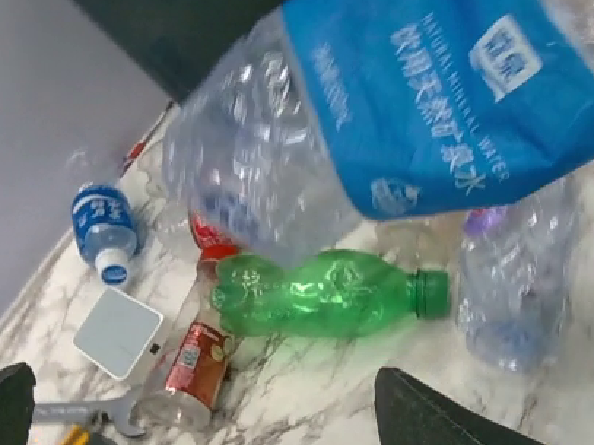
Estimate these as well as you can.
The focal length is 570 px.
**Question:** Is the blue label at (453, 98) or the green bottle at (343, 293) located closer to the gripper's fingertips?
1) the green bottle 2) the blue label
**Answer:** 2

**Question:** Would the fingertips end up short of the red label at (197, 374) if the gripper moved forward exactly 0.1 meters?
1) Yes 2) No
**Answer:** 1

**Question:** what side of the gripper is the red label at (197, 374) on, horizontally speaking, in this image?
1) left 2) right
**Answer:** 1

